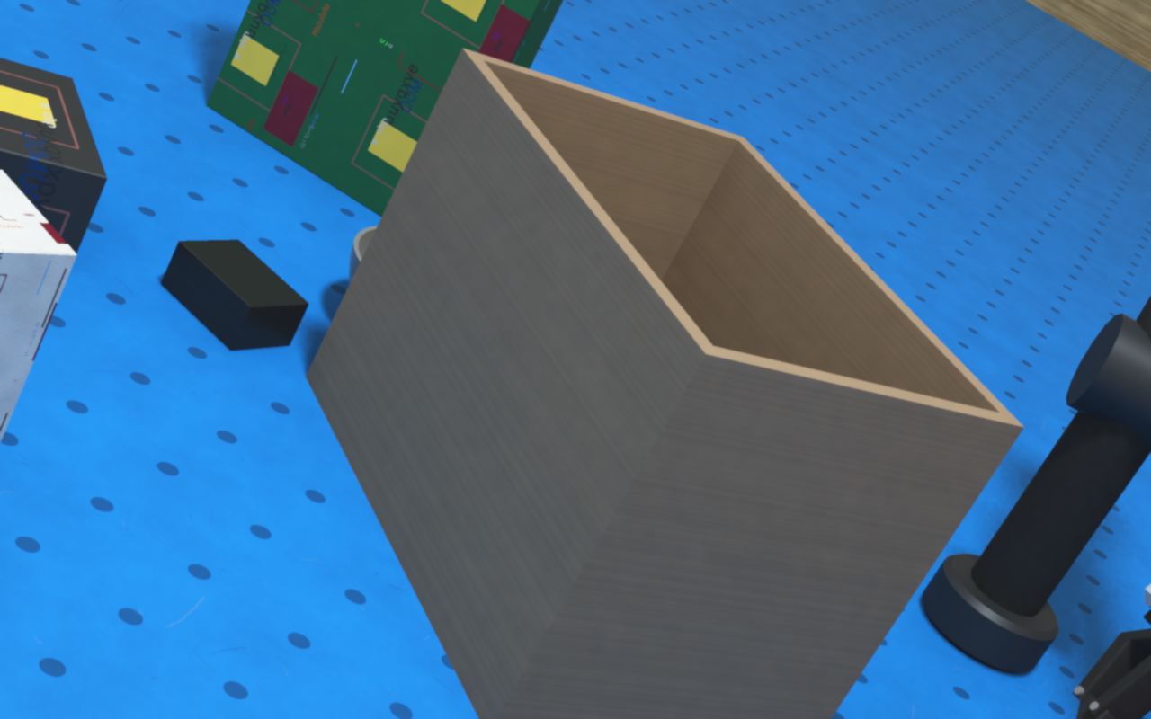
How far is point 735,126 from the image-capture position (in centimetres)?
205.7

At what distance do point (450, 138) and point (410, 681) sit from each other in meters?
0.297

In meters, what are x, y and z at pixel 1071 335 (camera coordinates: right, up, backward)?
(0.510, 0.025, -1.963)

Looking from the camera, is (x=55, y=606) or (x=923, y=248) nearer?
(x=55, y=606)

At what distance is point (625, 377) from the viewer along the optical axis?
0.856m

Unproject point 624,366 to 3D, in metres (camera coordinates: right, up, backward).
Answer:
(0.022, -0.003, -0.858)

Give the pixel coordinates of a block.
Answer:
(234, 294)

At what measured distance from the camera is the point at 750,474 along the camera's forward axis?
2.838 feet

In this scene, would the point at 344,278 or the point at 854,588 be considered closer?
the point at 854,588

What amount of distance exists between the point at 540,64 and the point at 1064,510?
2.949 feet

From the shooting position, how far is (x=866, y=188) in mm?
2090

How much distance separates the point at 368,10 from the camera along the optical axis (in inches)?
52.81

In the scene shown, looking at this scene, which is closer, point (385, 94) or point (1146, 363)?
point (1146, 363)

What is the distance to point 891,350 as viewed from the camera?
0.994 metres

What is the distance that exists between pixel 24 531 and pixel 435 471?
0.693 feet

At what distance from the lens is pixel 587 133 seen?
1.085 metres

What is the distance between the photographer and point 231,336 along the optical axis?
3.604 ft

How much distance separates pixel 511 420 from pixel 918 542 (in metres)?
0.210
